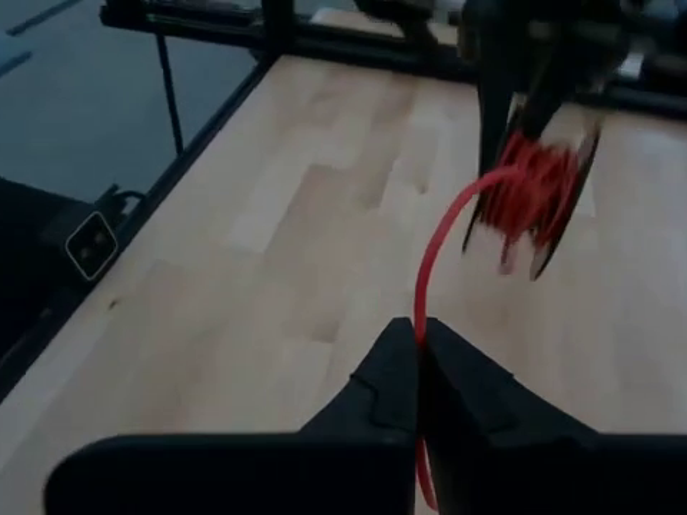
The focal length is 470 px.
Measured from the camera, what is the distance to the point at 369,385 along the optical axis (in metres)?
0.071

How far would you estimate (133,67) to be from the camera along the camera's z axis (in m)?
2.141

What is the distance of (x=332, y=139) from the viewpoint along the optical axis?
53.7 cm

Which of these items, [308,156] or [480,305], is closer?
[480,305]

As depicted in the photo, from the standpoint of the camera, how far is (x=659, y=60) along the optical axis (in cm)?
20.5

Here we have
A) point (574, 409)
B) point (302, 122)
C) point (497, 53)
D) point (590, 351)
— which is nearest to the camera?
point (497, 53)

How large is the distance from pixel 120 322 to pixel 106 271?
0.055 metres

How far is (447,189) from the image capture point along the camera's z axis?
0.483 metres

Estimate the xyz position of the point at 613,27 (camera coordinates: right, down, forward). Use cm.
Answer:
(11.8, -10.1, 19.5)

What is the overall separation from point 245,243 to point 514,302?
0.241 m

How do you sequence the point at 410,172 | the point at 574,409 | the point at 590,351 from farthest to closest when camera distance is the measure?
the point at 410,172 > the point at 590,351 > the point at 574,409

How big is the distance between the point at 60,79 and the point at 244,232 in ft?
6.891

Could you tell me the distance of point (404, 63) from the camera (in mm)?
643

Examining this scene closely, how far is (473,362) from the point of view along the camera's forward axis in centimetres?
7.9

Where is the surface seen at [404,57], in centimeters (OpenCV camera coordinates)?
(8.6, -27.9, 64.7)

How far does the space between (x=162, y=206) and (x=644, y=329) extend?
0.444 meters

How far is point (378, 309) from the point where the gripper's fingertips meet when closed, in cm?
27.1

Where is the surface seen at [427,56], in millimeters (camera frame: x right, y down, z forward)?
(117, -279, 640)

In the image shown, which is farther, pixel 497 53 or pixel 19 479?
pixel 19 479

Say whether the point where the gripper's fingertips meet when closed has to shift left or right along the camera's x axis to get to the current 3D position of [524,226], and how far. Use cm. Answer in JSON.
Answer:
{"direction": "right", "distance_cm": 5.6}

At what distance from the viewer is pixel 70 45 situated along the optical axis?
7.439ft

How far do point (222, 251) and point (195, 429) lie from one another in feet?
0.527

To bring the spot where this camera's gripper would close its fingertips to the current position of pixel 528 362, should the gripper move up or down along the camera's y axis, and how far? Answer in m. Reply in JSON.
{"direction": "down", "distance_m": 0.061}

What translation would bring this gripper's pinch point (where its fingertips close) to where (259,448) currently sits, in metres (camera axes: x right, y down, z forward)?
(-0.024, -0.005, -0.073)

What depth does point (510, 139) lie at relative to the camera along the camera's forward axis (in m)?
0.211

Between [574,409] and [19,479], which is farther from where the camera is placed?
[574,409]

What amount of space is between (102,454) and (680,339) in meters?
0.442
